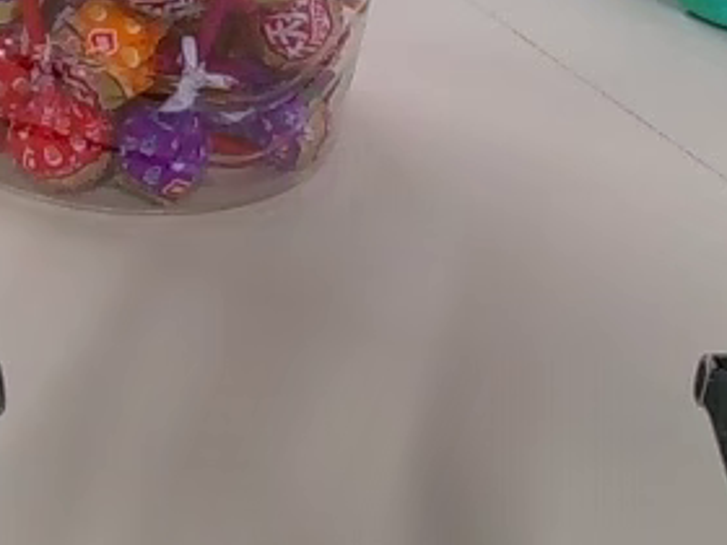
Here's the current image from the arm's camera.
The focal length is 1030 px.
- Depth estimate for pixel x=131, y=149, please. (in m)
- Somewhere near 0.237m.
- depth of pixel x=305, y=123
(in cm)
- 25.7cm or so.
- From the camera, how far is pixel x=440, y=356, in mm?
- It's about 225mm away.
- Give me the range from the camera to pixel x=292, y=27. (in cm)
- I'd say 23.4cm.
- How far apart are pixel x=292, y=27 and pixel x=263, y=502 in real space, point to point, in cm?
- Best guess: 11.1cm.
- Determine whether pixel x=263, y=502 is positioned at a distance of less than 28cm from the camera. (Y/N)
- Y.
